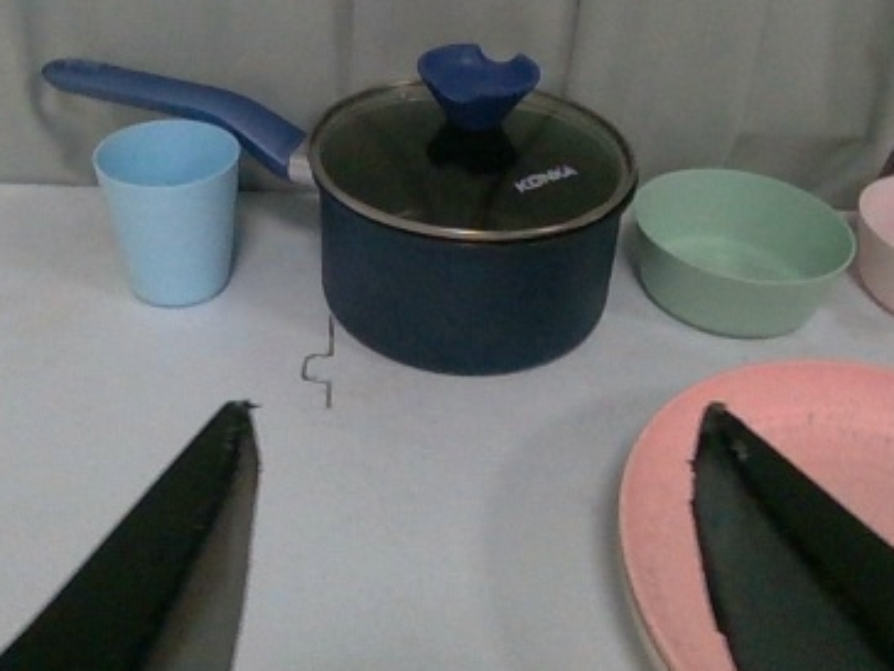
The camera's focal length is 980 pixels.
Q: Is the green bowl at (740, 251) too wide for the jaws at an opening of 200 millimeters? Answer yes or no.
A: No
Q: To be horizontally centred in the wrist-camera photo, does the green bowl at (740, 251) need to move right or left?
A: Left
